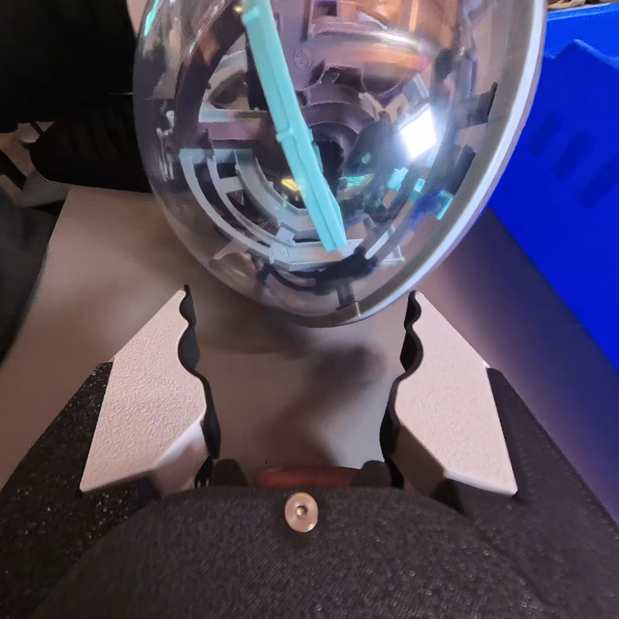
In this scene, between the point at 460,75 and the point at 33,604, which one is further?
the point at 460,75

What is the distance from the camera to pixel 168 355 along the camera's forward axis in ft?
0.286

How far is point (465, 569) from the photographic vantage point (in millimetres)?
44

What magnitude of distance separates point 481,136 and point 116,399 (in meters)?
0.122

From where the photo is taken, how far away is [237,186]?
0.105 m

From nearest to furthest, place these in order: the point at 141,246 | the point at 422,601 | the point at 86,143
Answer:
the point at 422,601
the point at 141,246
the point at 86,143

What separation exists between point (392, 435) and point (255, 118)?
0.345ft

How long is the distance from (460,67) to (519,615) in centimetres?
11.6

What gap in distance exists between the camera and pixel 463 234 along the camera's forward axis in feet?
0.299

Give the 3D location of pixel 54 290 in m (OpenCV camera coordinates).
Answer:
(-0.182, -0.014, 0.199)

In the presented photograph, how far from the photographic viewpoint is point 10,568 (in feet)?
0.146

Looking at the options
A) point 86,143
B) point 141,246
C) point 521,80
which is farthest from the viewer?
point 86,143

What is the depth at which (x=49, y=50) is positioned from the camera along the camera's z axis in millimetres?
237

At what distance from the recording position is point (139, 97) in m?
0.112

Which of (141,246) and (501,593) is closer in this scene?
(501,593)

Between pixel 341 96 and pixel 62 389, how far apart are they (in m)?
0.206

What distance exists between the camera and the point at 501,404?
0.075 meters

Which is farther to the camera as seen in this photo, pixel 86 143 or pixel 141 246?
pixel 86 143

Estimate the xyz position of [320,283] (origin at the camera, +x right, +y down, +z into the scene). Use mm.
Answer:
(4, -10, 113)

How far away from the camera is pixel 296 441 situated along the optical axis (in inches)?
5.88

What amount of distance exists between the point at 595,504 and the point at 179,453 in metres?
0.083

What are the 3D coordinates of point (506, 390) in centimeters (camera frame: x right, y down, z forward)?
(5.3, 2.2, 7.9)

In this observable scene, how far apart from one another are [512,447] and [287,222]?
0.301 feet
